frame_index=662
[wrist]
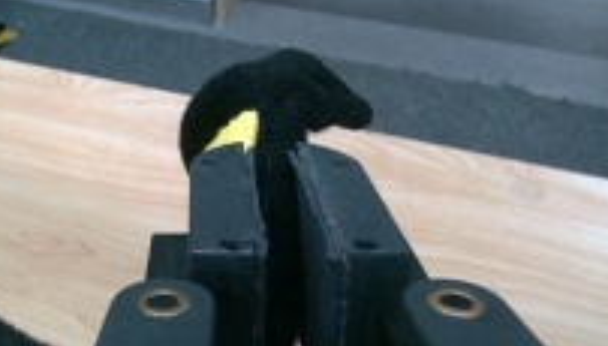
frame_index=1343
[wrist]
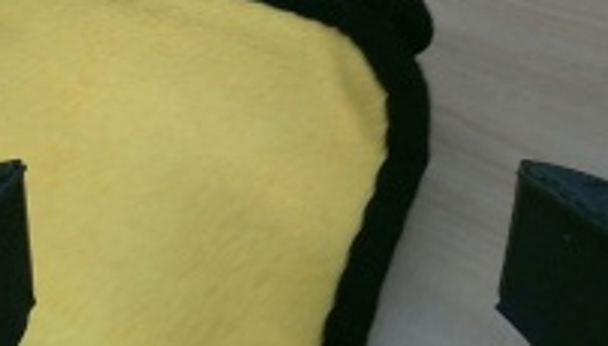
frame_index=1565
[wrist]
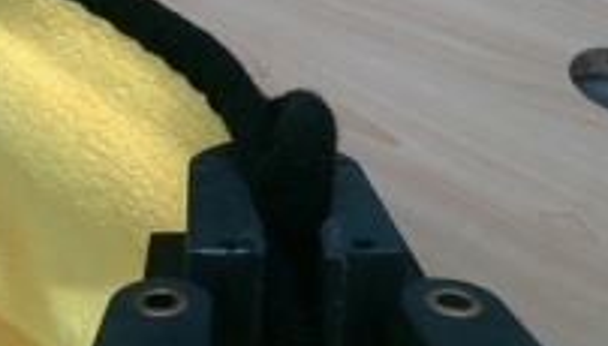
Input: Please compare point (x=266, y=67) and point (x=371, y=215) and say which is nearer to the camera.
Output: Going with point (x=371, y=215).
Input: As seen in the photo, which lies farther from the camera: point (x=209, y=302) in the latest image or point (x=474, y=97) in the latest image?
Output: That would be point (x=474, y=97) in the latest image.
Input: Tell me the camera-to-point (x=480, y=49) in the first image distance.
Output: Depth: 6 feet.
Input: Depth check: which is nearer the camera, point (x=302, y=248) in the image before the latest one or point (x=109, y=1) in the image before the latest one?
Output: Point (x=302, y=248) in the image before the latest one.
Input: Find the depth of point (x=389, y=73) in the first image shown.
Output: I'd estimate 5 feet.
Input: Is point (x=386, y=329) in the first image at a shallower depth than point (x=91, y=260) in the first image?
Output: Yes
